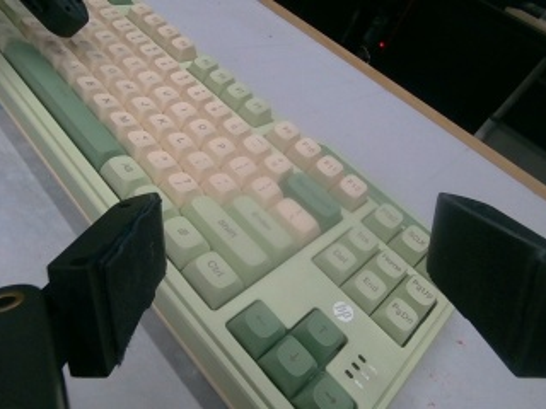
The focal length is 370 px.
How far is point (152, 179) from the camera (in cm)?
18.9
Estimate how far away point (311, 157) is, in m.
0.227
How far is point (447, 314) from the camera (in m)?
0.187
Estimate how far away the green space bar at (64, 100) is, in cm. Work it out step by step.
Actual span ≈ 1.6 cm
Endpoints: (51, 112), (73, 94)
Span in the image = sqrt((73 - 51)^2 + (112 - 94)^2) = 28 px
Depth = focal length * actual span / span in the image = 370 * 1.6 / 28 = 21.1 cm
